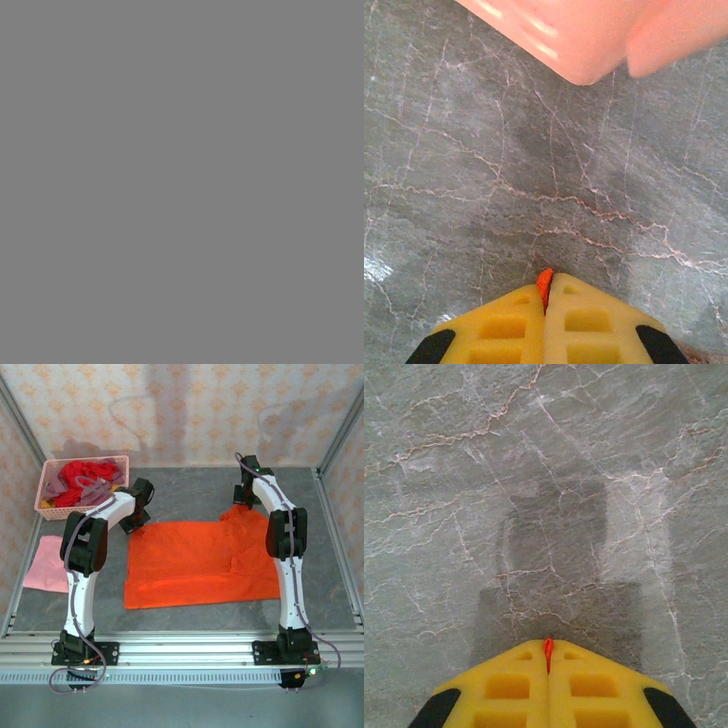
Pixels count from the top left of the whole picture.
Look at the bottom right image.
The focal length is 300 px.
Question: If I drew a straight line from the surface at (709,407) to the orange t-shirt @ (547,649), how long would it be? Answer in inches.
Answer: I get 3.4 in.

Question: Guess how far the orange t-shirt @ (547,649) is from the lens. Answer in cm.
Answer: 8.4 cm from the camera.

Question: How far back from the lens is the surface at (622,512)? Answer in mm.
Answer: Close to 91 mm.

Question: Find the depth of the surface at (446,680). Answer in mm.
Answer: It's 99 mm away.

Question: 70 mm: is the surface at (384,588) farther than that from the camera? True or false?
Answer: true

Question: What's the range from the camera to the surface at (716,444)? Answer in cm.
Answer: 8.8 cm.

